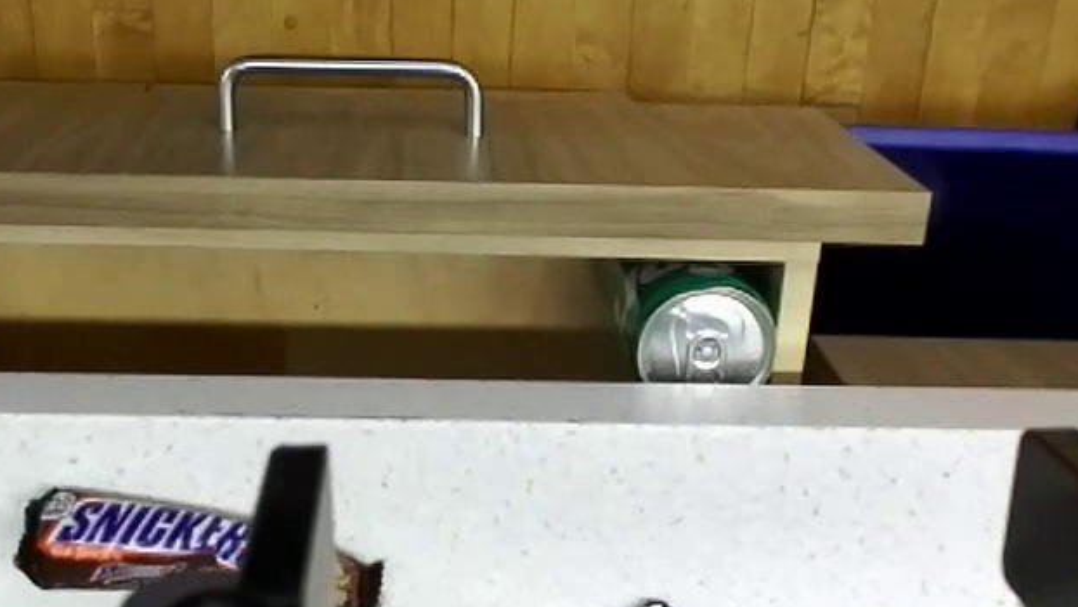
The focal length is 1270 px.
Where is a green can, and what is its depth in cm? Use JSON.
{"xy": [695, 323], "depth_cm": 48.6}
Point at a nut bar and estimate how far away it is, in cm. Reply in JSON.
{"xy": [111, 540], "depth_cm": 44.3}
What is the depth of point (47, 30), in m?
1.216
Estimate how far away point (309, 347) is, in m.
0.592
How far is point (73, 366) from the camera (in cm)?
58.8
